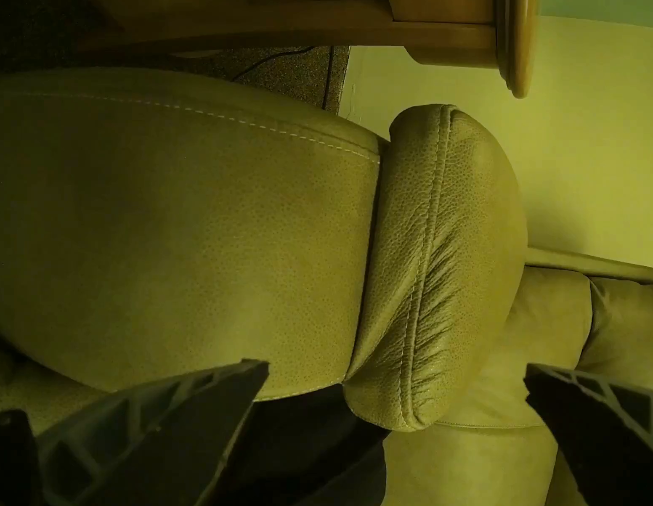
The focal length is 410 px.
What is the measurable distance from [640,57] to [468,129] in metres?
1.249

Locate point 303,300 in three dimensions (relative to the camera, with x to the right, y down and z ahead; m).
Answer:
(-0.011, 0.021, 0.189)

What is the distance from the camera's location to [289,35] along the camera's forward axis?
17.19 inches

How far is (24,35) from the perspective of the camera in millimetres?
506

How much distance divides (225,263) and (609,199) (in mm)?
1192

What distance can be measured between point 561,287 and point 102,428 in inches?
27.06

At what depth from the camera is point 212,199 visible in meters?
0.167

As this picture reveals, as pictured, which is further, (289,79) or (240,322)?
(289,79)

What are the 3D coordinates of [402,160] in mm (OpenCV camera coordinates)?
(37, -46, 201)

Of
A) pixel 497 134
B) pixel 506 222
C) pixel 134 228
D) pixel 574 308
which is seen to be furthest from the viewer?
pixel 497 134

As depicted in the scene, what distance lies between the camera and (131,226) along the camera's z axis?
166 millimetres

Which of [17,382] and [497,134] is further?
[497,134]

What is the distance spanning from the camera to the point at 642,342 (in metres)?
0.568

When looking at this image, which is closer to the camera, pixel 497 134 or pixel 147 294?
pixel 147 294

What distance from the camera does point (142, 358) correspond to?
17.1 centimetres

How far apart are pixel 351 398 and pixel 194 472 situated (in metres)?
0.144

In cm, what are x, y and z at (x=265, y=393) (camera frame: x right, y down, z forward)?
(-2.9, 6.4, 19.0)

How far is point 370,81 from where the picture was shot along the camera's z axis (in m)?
1.317

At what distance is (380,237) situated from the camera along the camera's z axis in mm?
204

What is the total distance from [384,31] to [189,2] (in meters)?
0.369

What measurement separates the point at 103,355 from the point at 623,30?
4.777 feet

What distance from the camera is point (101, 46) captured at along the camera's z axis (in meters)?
0.560

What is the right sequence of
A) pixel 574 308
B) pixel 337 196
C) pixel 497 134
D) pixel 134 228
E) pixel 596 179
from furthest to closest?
pixel 497 134 → pixel 596 179 → pixel 574 308 → pixel 337 196 → pixel 134 228
